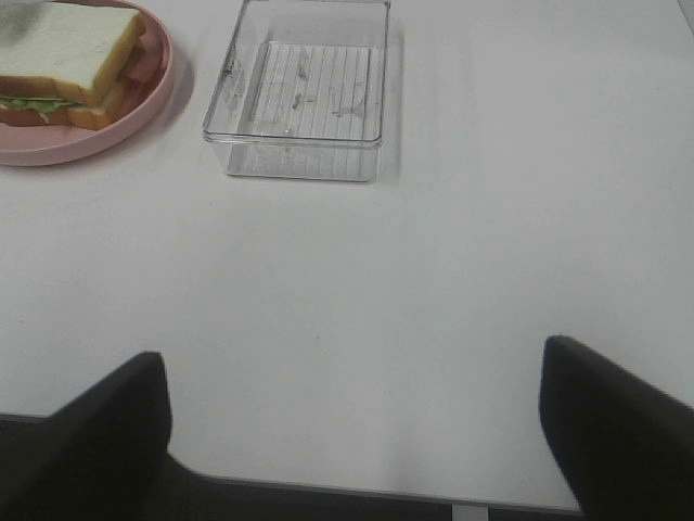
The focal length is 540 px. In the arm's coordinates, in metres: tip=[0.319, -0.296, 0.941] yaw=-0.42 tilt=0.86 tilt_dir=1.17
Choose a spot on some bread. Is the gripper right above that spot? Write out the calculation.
Bread: at (66, 51)
Spot straight below the gripper: (343, 475)
Error right in the picture ≈ -0.226 m
Error up in the picture ≈ 0.321 m
Picture right, in the arm's axes = (cos(yaw), sin(yaw)) = (cos(-0.42), sin(-0.42)) = (0.913, -0.408)
Picture up, in the arm's axes = (-sin(yaw), cos(yaw)) = (0.408, 0.913)
Move = error right × picture right + error up × picture up = -0.226 × (0.913, -0.408) + 0.321 × (0.408, 0.913) = (-0.075, 0.385) m
New position = tip + move = (0.319, -0.296) + (-0.075, 0.385) = (0.244, 0.089) m
Length of the move = √((-0.075)² + 0.385²) = 0.392 m
Lined up (within 0.02 m)? 0.392 ≥ 0.02, so no
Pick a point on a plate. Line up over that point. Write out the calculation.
Plate: at (25, 145)
Spot straight below the gripper: (343, 475)
Error right in the picture ≈ -0.255 m
Error up in the picture ≈ 0.248 m
Picture right, in the arm's axes = (cos(yaw), sin(yaw)) = (cos(-0.42), sin(-0.42)) = (0.913, -0.408)
Picture up, in the arm's axes = (-sin(yaw), cos(yaw)) = (0.408, 0.913)
Move = error right × picture right + error up × picture up = -0.255 × (0.913, -0.408) + 0.248 × (0.408, 0.913) = (-0.132, 0.330) m
New position = tip + move = (0.319, -0.296) + (-0.132, 0.330) = (0.187, 0.034) m
Length of the move = √((-0.132)² + 0.330²) = 0.355 m
Lined up before the move (within 0.02 m)? 0.355 ≥ 0.02, so no
